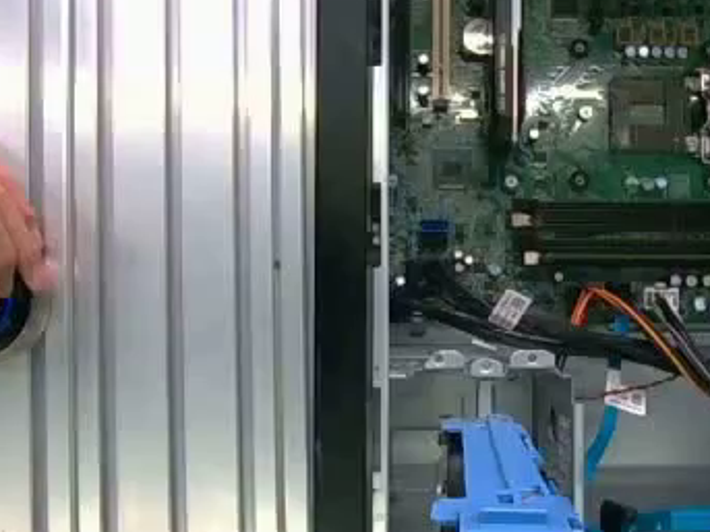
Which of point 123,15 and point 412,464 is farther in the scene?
point 123,15

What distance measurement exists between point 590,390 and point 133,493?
0.899 feet

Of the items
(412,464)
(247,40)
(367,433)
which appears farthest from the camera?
(247,40)

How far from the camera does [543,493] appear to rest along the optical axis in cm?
14.5

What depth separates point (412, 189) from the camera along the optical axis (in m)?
0.47

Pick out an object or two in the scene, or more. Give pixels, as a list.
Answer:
- thin light blue cable (605,429)

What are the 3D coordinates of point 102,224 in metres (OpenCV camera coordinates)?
(-0.147, -0.024, 0.505)

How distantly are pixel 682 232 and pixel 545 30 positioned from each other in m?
0.14

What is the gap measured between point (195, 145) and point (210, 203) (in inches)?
1.39

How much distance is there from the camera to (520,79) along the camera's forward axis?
398 mm

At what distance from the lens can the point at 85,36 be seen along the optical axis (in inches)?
20.10

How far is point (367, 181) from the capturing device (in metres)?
0.31

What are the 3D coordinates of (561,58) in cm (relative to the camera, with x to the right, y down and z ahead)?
(11.9, -11.9, 46.7)

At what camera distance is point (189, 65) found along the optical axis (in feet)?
1.66

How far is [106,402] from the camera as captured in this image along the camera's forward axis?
0.50m

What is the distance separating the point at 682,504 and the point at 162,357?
1.042 feet

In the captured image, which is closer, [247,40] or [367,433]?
[367,433]

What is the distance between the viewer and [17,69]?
0.51 metres
